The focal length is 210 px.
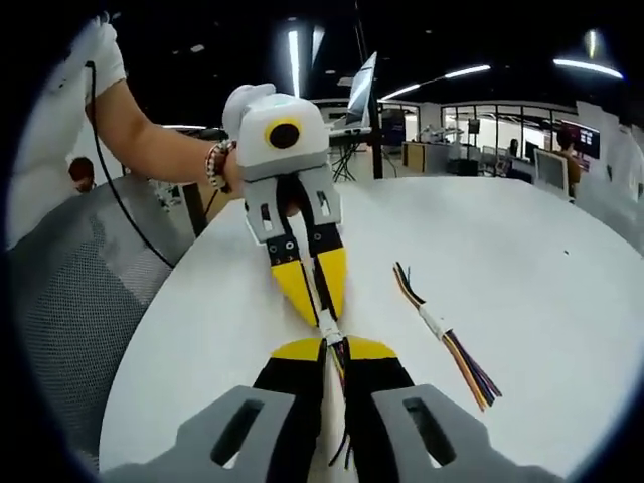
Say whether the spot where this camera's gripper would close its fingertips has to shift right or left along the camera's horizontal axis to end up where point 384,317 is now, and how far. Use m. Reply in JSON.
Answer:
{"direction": "right", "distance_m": 0.032}

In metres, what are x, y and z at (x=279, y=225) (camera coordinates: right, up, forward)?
(-0.039, 0.015, 0.160)

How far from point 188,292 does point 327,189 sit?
19.2 centimetres

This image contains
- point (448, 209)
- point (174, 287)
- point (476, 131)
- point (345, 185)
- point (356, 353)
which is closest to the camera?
point (356, 353)

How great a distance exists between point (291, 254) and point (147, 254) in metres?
0.250

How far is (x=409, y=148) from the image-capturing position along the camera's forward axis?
461.2 cm

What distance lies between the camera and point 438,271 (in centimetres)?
20.1

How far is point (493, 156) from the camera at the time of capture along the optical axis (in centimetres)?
361.0

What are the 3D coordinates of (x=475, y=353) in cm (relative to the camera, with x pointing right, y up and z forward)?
(10.4, -7.7, 11.1)

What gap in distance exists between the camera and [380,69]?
3562mm

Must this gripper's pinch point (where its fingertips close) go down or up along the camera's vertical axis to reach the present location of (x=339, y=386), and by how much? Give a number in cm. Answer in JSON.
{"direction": "down", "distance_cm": 3.2}

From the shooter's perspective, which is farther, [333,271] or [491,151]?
[491,151]

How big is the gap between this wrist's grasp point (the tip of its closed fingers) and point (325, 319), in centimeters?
1.9

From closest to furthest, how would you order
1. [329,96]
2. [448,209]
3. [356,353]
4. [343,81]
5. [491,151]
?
[356,353] → [448,209] → [491,151] → [343,81] → [329,96]

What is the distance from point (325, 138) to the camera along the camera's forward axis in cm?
15.6

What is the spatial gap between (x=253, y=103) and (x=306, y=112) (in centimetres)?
4.6

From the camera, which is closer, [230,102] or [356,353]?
[356,353]

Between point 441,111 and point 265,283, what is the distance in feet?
23.216

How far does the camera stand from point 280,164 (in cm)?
16.0

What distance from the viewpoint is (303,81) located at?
4081mm

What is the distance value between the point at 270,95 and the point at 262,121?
1.53 inches

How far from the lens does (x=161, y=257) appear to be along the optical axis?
24.5cm

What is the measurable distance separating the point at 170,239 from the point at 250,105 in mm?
267

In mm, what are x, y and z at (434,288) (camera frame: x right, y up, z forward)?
(98, -40, 180)

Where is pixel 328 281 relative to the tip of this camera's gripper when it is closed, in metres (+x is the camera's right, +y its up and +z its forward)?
(-0.012, 0.031, 0.016)

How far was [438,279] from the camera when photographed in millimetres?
190

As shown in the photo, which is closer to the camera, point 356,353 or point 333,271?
point 356,353
